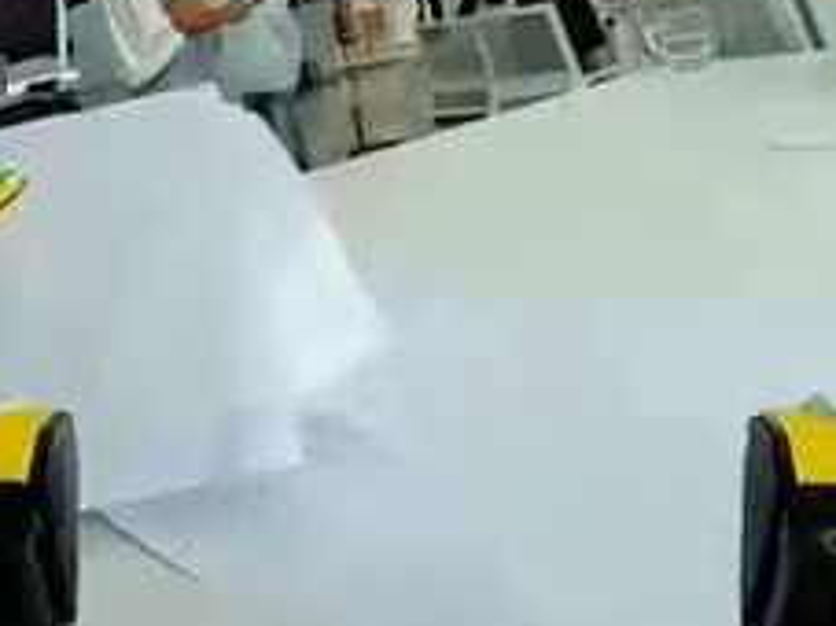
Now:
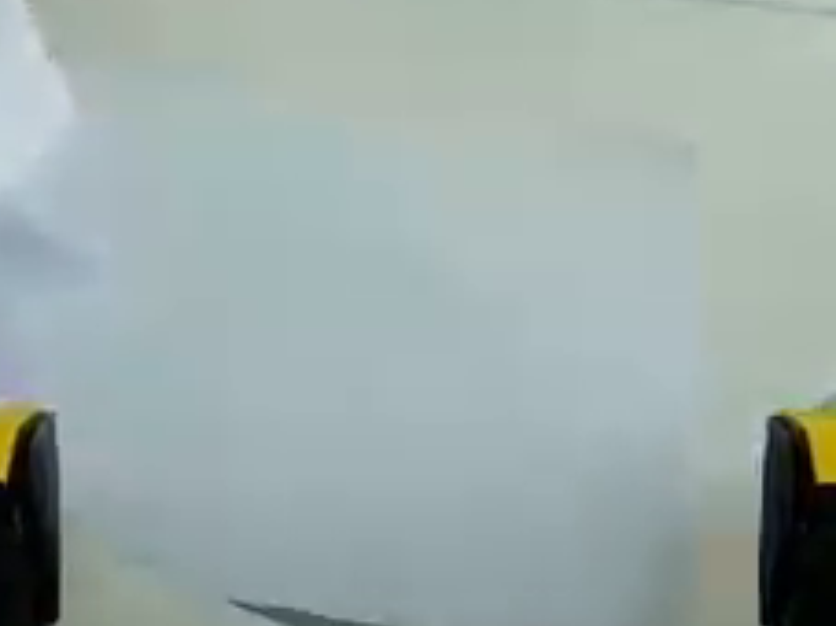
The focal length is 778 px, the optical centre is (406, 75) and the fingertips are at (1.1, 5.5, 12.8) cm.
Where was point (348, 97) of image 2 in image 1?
[622, 284]
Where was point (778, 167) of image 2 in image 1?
out of view
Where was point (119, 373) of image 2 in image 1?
[439, 551]
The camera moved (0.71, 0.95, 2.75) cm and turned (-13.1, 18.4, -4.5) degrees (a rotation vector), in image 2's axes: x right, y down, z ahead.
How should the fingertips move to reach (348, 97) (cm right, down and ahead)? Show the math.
Same point in image 1: (622, 284)
Lens distortion: small
With the camera's turn undone = (622, 284) rotated by (13.1, -18.4, 4.5) degrees = (354, 102)
Shift in x = 354 - 348 = 6 px, too small to triangulate
Estimated depth ≈ 32.7 cm
Right of the camera = (x - centre x) * depth / focal length = (348 - 406) * 32.7 / 778 = -2.4 cm
Down from the camera = (y - centre y) * depth / focal length = (97 - 75) * 32.7 / 778 = 0.9 cm
From the fingertips = (right, down, depth) - fingertips = (-2.4, 0.9, 32.7) - (1.1, 5.5, 12.8) = (-3.5, -4.6, 19.9) cm
If I closed now, would that point be between the fingertips? no
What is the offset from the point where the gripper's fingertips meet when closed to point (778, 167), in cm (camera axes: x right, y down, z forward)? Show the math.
Same point in image 1: out of view, so can't triangulate
Estimated depth ≈ 23.9 cm
Right of the camera ≈ 12.5 cm
Down from the camera ≈ 3.1 cm
From the fingertips = (right, down, depth) - fingertips = (12.5, 3.1, 23.9) - (1.1, 5.5, 12.8) = (11.4, -2.4, 11.1) cm
If I closed now, would that point be between the fingertips? no
